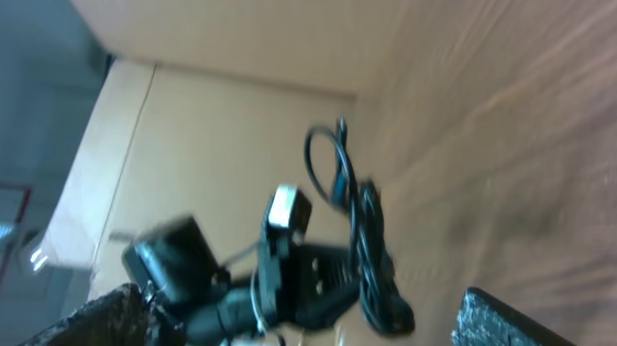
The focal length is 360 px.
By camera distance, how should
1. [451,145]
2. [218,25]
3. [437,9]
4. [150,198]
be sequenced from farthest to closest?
1. [150,198]
2. [218,25]
3. [437,9]
4. [451,145]

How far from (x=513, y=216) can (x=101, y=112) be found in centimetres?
121.2

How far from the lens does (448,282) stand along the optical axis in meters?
0.395

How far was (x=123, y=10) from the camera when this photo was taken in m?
0.923

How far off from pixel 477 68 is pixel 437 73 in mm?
107

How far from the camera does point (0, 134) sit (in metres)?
2.589

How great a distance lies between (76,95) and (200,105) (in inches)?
85.55

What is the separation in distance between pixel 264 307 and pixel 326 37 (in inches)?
29.37

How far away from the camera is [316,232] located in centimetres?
106.9

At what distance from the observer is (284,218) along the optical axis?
348mm

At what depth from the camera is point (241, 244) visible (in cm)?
105.4

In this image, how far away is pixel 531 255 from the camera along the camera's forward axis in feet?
0.895

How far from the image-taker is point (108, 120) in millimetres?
1136

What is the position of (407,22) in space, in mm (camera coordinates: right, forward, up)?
(177, 636, 270)

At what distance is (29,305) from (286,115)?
8.183ft

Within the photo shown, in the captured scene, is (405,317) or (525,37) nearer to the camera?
(405,317)

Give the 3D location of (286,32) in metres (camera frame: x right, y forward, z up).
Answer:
(-0.055, 0.887, 0.351)

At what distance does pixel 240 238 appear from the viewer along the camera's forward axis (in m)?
1.058

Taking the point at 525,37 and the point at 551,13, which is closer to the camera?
the point at 551,13

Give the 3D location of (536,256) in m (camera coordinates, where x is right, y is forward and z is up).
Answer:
(0.172, 0.267, -0.063)

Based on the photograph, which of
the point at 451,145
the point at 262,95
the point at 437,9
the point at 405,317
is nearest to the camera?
the point at 405,317

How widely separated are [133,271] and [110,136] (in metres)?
0.963

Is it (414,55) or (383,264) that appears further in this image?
(414,55)
